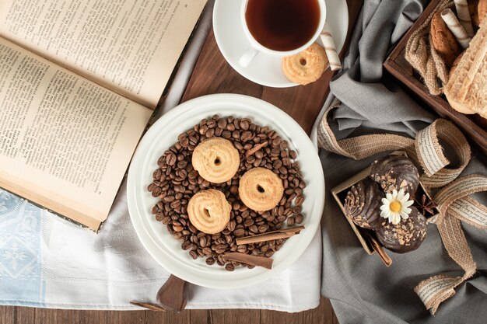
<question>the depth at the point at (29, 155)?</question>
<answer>By my estimate, the point at (29, 155) is 80.2 centimeters from the camera.</answer>
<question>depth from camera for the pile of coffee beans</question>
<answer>The distance from the camera to the pile of coffee beans is 79.2 centimeters.</answer>
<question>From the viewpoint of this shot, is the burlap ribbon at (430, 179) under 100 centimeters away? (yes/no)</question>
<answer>Yes.</answer>
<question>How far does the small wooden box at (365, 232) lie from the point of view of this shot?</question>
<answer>From the viewpoint of this photo, the small wooden box at (365, 232) is 78.4 centimeters away.</answer>
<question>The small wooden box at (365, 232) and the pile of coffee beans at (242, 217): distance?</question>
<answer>The small wooden box at (365, 232) and the pile of coffee beans at (242, 217) sit about 13.4 centimeters from each other.</answer>
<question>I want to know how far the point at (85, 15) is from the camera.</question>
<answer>The distance between the lens and the point at (85, 15) is 79.9 centimeters.</answer>
